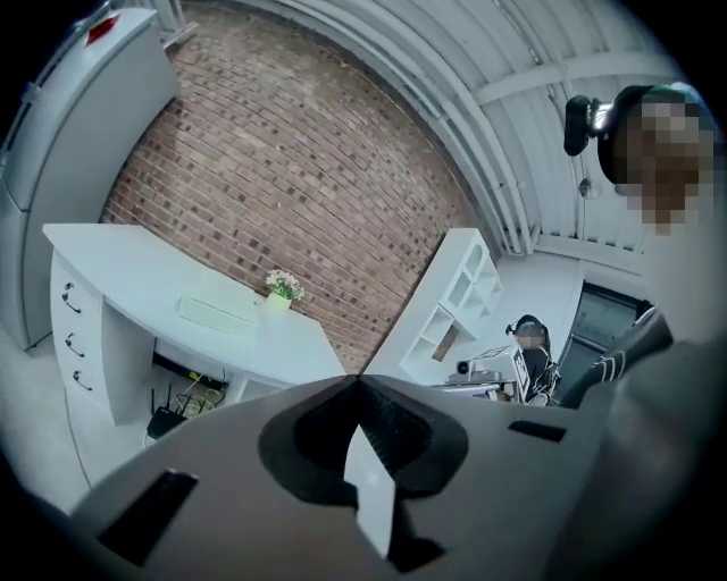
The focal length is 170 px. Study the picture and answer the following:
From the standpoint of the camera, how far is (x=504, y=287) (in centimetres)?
178.9

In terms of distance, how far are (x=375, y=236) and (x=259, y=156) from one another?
0.86m

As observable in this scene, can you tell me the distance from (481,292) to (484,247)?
0.41 m

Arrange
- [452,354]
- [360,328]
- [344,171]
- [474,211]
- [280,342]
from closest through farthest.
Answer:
[280,342]
[344,171]
[360,328]
[474,211]
[452,354]

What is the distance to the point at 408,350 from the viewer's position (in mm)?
1133

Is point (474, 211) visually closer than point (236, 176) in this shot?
No

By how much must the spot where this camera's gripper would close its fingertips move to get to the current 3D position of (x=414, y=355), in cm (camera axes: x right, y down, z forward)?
(42.4, 49.0, 122.7)

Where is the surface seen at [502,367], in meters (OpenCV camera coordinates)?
(0.177, 0.097, 0.169)

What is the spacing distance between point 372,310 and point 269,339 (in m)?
0.82

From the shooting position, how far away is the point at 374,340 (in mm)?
1370

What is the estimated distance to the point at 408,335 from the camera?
1.19 metres

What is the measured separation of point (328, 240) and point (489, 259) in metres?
1.36

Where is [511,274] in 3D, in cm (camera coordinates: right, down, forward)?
(194.3, -21.4, 180.1)

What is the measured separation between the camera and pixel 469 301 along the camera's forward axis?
4.561 feet

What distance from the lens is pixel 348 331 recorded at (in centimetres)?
123.5

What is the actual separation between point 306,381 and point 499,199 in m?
2.09

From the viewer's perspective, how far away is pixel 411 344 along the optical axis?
3.724 feet

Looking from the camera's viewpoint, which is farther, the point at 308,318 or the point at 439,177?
the point at 439,177

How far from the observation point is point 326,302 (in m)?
1.10

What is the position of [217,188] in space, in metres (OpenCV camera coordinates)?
(-0.756, -0.534, 0.658)

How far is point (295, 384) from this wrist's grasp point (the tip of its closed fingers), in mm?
436

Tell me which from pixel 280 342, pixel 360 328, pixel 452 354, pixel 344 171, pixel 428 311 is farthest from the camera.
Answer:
pixel 452 354

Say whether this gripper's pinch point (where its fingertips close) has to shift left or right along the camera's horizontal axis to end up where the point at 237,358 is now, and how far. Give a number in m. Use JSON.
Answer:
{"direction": "left", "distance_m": 0.339}

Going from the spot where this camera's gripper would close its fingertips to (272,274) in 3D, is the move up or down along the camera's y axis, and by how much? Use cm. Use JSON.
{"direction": "up", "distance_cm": 13.7}

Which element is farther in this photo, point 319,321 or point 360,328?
point 360,328

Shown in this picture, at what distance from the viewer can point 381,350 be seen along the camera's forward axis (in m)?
1.31

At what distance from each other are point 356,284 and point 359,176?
0.71 meters
